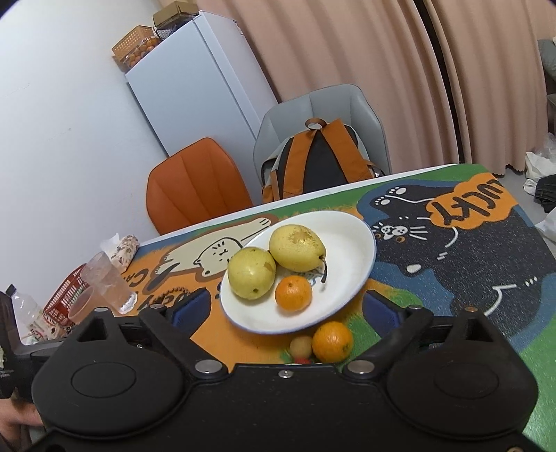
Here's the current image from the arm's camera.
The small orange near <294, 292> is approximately 42mm in width.
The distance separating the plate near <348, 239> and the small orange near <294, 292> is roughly 106mm.
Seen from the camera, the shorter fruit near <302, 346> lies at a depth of 233mm.
